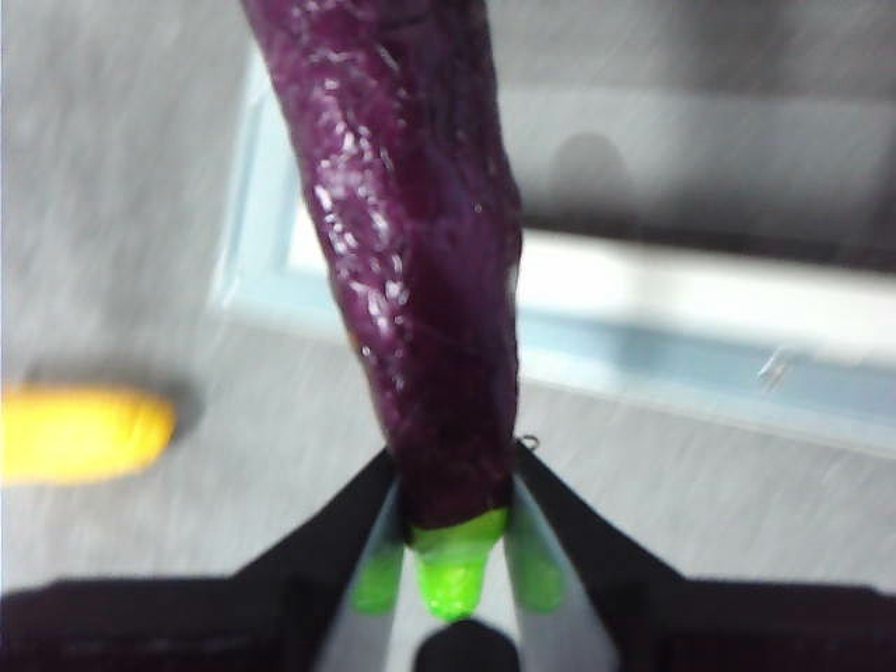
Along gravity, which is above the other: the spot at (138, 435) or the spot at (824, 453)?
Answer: The one that's higher is the spot at (138, 435).
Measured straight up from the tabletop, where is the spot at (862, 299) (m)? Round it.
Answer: The spot at (862, 299) is 0.04 meters above the tabletop.
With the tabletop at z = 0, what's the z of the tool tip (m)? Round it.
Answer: The tool tip's height over the tabletop is 0.12 meters.
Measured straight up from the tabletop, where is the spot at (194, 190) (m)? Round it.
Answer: Measured up from the tabletop, the spot at (194, 190) is at 0.00 meters.
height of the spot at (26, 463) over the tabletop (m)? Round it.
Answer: The spot at (26, 463) is 0.04 meters above the tabletop.
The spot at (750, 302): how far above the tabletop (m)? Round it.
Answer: Relative to the tabletop, the height of the spot at (750, 302) is 0.04 meters.
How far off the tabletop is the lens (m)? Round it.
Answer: The lens's height over the tabletop is 0.24 meters.
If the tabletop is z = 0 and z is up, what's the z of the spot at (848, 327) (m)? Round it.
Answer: Measured up from the tabletop, the spot at (848, 327) is at 0.04 meters.
